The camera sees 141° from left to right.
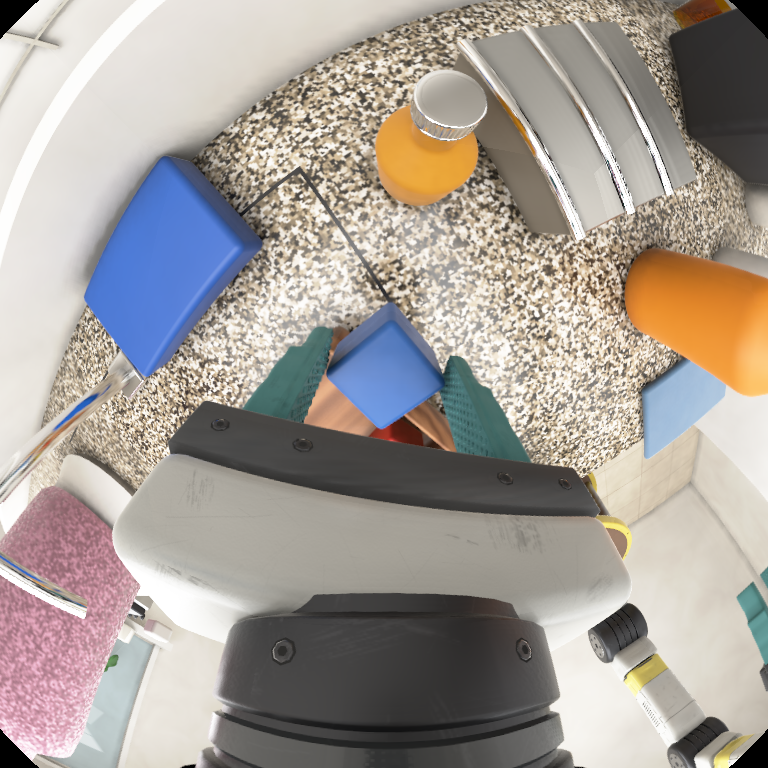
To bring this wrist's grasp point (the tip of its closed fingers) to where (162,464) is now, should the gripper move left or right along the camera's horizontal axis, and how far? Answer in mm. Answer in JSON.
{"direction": "left", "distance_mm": 47}

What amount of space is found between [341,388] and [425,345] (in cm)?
5.9

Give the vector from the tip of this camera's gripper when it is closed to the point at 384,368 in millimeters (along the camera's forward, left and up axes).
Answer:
(-19, 2, -6)

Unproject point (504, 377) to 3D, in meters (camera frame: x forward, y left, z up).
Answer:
(0.334, -0.136, 0.007)

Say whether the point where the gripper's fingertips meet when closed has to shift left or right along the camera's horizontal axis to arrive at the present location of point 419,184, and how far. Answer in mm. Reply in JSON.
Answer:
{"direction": "right", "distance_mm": 20}

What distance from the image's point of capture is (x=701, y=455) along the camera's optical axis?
1.525 metres

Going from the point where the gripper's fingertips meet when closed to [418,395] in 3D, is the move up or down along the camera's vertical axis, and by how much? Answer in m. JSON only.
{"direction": "down", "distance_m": 0.021}

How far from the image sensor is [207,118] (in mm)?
176

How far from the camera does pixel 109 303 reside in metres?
0.237

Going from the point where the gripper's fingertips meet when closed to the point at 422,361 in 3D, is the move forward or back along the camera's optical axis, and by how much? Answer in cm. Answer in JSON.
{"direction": "back", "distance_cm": 2.1}

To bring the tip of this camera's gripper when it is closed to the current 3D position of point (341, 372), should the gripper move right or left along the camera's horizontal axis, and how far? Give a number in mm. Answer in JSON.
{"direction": "left", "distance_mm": 25}

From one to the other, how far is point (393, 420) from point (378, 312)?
0.220ft

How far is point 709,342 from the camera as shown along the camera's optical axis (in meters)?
0.161

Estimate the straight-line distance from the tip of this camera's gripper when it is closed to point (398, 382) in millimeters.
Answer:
22

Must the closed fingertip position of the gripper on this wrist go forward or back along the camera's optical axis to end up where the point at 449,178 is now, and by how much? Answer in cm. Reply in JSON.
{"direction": "back", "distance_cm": 2.2}

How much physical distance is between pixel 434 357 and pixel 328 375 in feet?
0.220

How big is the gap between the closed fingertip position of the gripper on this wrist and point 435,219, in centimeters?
16.5

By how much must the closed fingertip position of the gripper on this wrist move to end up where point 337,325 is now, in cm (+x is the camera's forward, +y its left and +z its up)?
(12.5, 5.0, 4.5)

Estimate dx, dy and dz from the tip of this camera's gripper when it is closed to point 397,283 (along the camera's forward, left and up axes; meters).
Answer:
(0.105, -0.011, 0.082)

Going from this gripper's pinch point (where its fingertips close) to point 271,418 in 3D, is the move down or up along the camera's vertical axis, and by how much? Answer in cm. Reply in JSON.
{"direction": "down", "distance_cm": 2.3}
